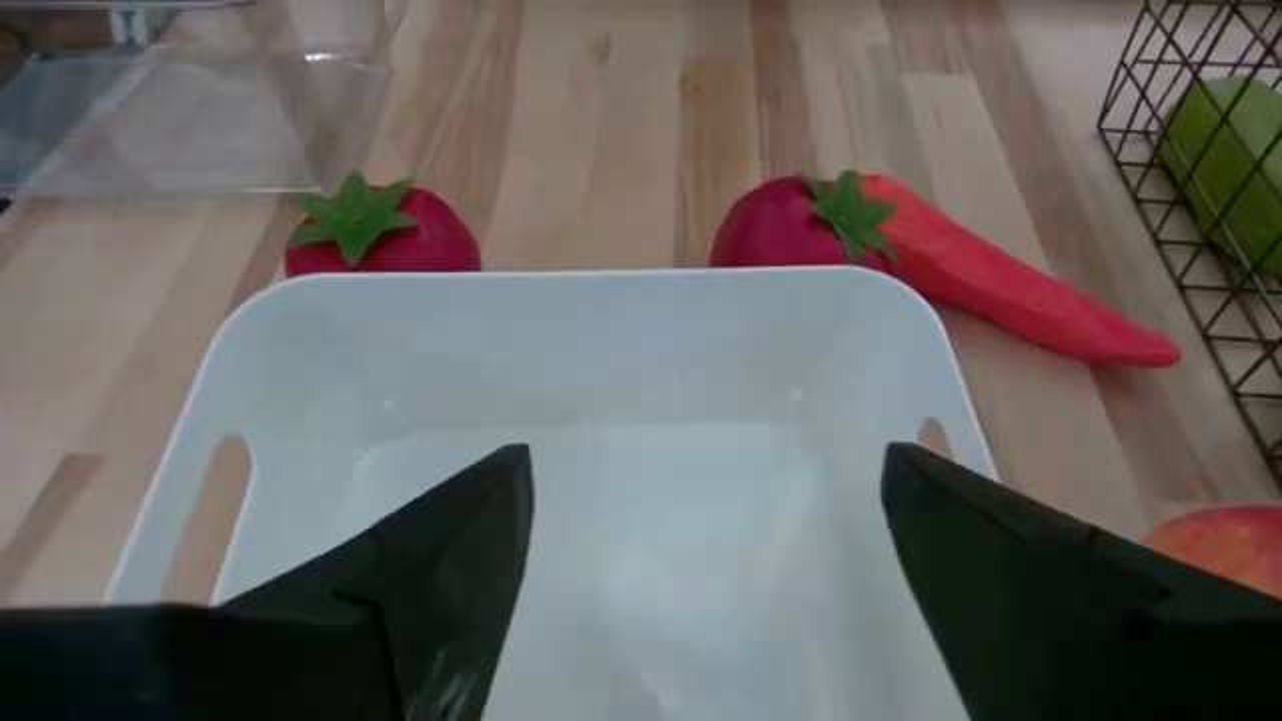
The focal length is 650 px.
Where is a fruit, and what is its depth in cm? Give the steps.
Position in the image: (389, 229)
Edges: (302, 225), (462, 221)
Size in the image = sqrt((462 - 302)**2 + (225 - 221)**2) = 160 px
Real size ~ 5.4 cm
Depth = focal length * real size / size in the image = 650 * 5.4 / 160 = 21.9 cm
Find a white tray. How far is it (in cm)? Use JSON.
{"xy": [706, 391], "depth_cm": 23.2}
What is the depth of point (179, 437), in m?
0.155
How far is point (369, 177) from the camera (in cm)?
32.7
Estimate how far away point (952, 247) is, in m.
0.268
